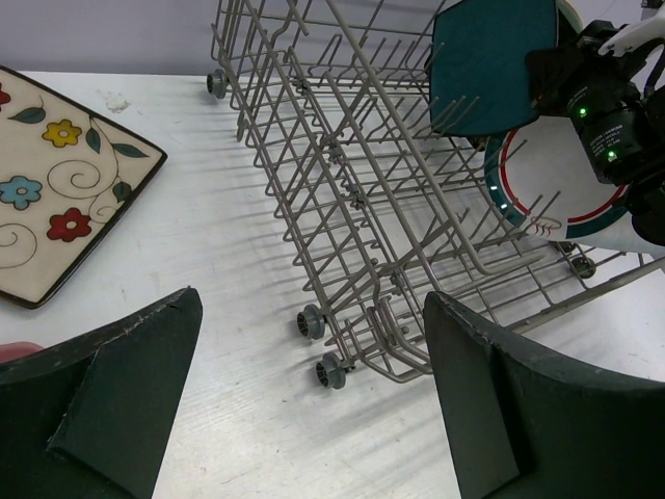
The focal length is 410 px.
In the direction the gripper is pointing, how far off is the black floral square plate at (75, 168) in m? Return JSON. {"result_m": 0.242}
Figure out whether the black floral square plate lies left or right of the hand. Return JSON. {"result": "left"}
